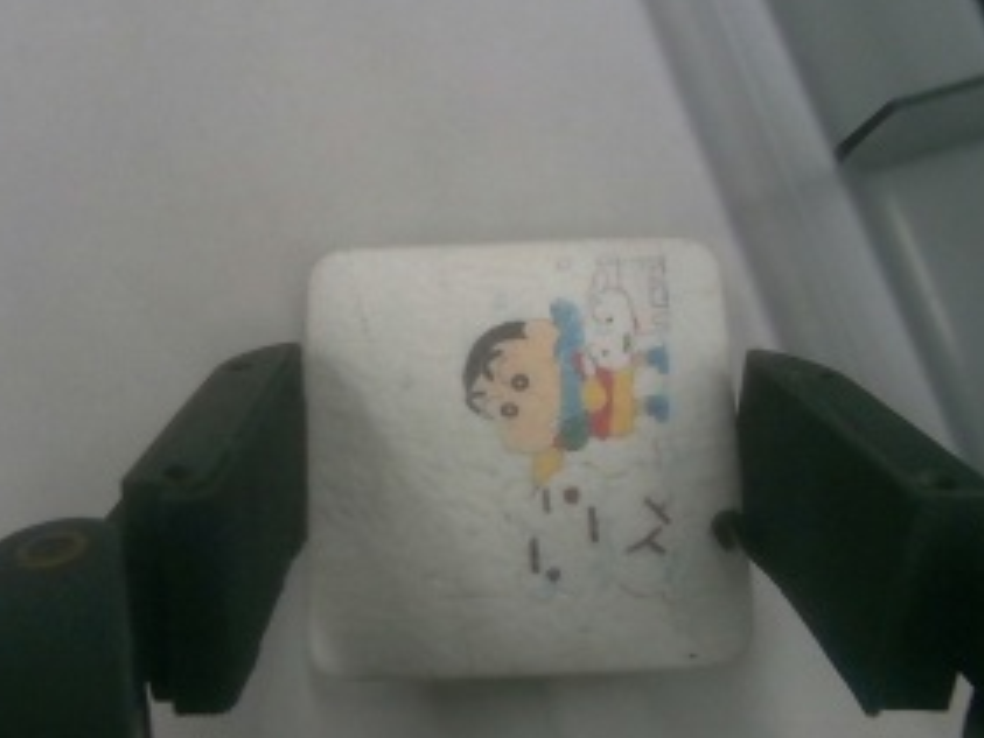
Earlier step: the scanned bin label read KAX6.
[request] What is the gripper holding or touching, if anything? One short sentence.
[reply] Its jaws are closed around a white square item with a cartoon print.
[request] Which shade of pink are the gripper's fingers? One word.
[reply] Black
[request] How wide is the white square towel at (516, 452), so I know how far to open the claw?
[reply] 4.9 centimeters
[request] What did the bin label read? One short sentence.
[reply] The bin label read KAX6.
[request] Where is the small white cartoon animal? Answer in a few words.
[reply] Next to the cartoon boy
